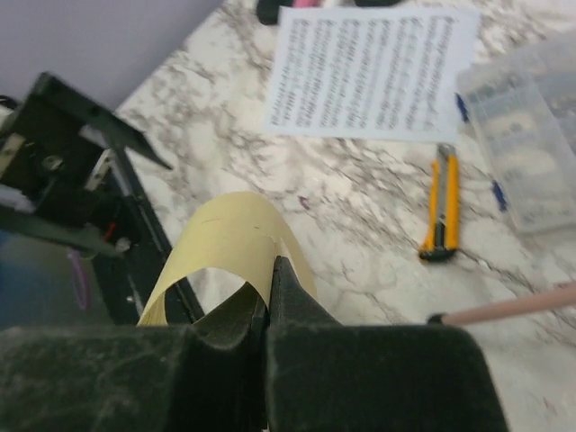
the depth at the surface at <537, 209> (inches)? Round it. 13
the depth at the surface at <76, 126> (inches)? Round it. 13
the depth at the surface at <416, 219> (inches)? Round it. 16
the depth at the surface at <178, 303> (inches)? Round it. 21
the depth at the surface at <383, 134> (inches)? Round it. 19
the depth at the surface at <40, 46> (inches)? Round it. 26
